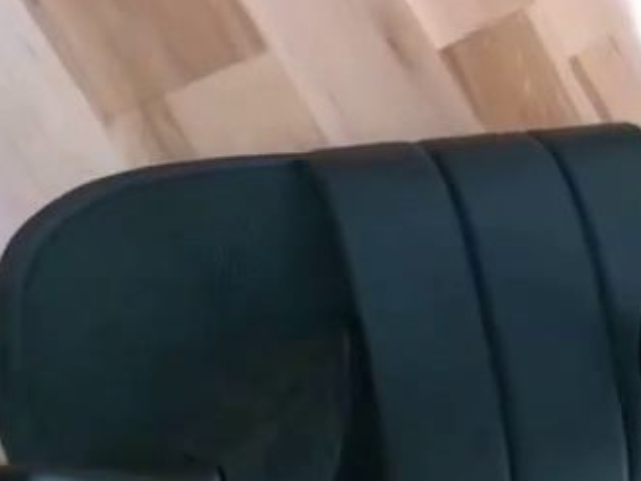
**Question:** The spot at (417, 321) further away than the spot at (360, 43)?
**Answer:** No.

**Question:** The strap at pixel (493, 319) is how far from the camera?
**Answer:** 10.9cm.

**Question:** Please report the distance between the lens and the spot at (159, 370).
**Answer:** 11.8cm.

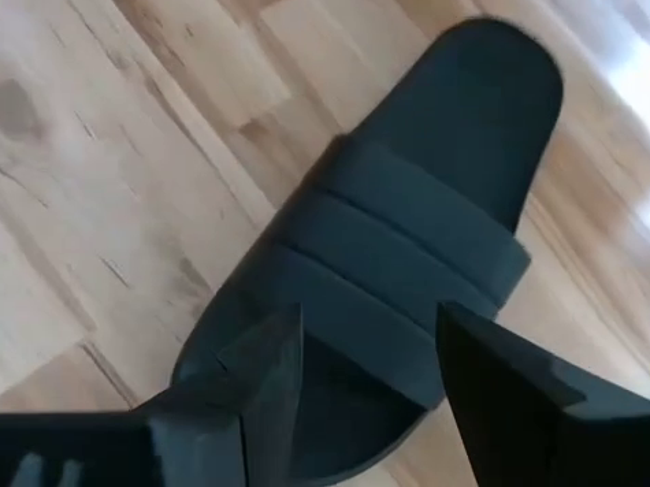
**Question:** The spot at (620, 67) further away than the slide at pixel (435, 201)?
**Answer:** Yes.

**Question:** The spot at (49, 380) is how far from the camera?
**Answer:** 17.6cm.

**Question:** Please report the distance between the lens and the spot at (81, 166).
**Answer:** 20.0cm.

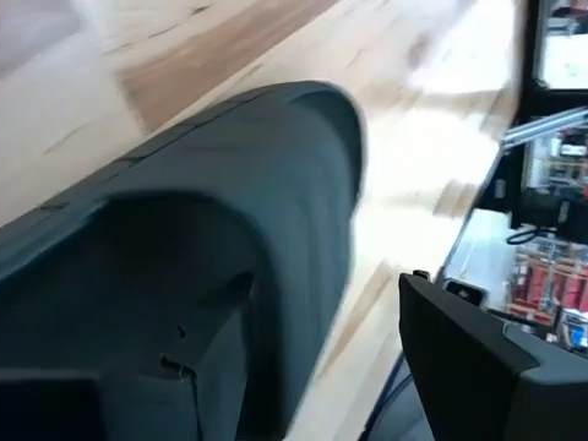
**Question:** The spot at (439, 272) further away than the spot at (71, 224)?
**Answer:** Yes.

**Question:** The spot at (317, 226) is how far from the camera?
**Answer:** 12.1cm.

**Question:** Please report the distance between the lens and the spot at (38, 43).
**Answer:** 10.3cm.

